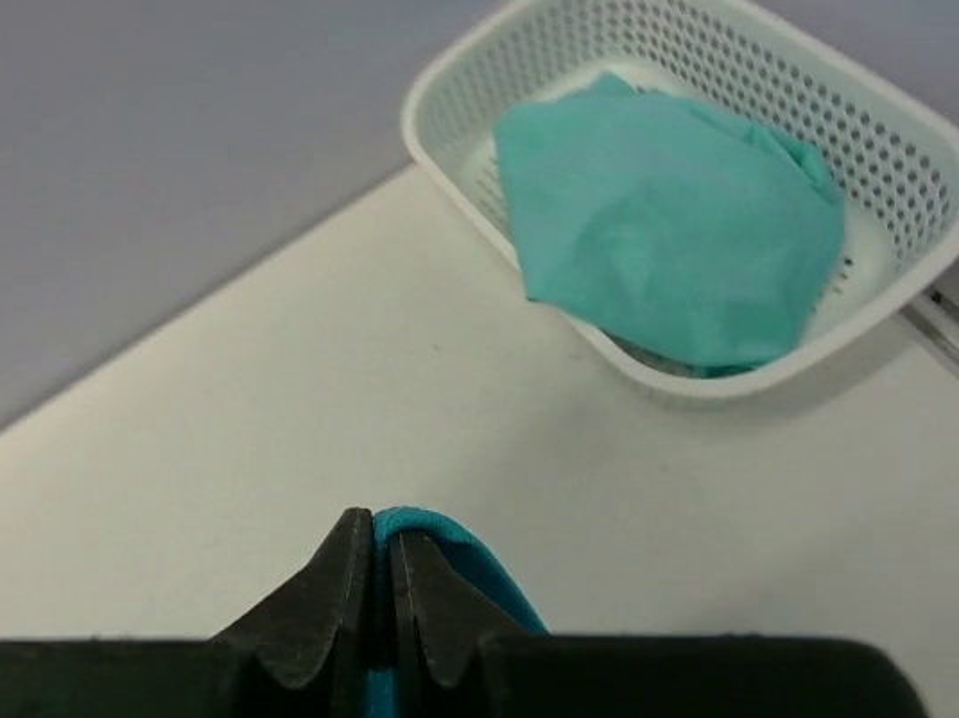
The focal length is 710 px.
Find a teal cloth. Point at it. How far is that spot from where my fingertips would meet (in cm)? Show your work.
Where the fingertips would meet: at (367, 516), depth: about 14.9 cm
Teal cloth: at (674, 222), depth: about 43.4 cm
Ahead = object depth - fingertip depth = 43.4 - 14.9 = 28.5 cm
Right of the fingertips: about 18.4 cm
Down from the fingertips: about -14.5 cm
Distance = sqrt(ahead^2 + right^2 + down^2) = sqrt(28.5^2 + 18.4^2 + (-14.5)^2) = 36.9 cm
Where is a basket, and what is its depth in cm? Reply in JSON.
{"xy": [726, 52], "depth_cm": 50.5}
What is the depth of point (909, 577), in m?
0.40
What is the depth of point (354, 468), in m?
0.53
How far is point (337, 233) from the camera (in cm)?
61.9
